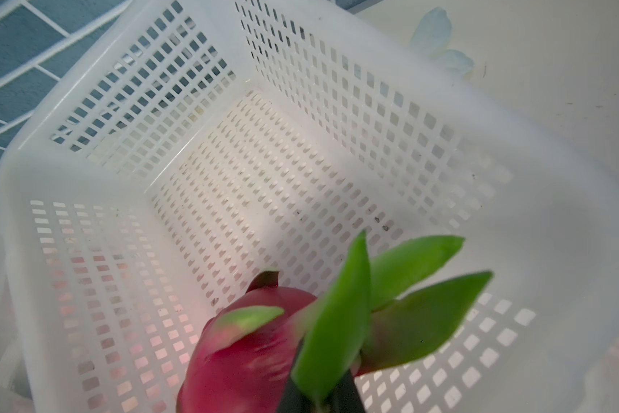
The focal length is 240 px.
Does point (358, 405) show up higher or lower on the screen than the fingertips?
Lower
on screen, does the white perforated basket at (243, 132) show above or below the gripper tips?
Above
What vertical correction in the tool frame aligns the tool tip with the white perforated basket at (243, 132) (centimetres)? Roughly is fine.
4 up
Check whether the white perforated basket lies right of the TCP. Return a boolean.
False
